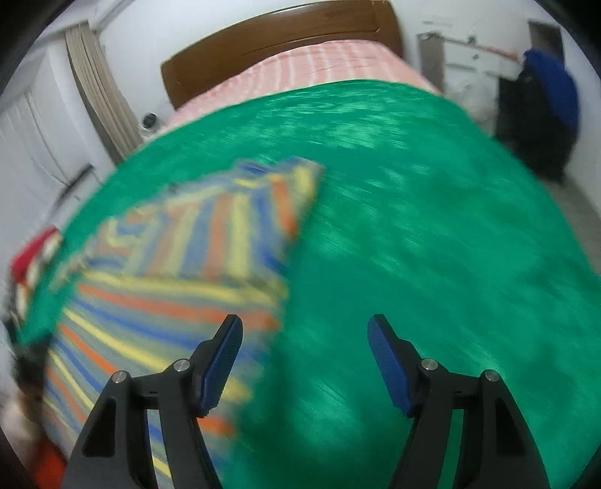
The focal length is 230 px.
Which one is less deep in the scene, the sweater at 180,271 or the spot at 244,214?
the sweater
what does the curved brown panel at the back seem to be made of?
it looks like it's made of wood.
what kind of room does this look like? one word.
bedroom
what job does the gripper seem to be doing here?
folding a piece of clothing
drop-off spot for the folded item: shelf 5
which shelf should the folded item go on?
shelf 5
